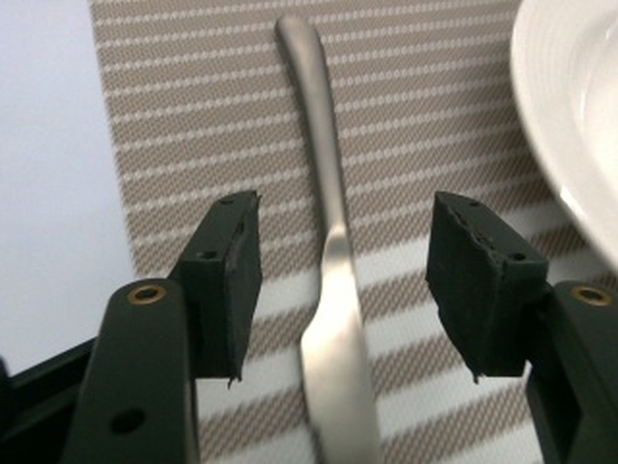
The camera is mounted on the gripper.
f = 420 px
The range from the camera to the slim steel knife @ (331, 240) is 147 millimetres.
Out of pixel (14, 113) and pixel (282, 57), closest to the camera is pixel (14, 113).
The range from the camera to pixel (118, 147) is 153 millimetres.
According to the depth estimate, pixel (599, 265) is 159 millimetres from the camera.
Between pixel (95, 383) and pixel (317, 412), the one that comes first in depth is pixel (95, 383).
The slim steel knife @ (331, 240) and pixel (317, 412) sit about 56 millimetres from each other.
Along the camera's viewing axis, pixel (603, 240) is 120 millimetres out.
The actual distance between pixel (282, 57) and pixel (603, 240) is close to 139 millimetres.
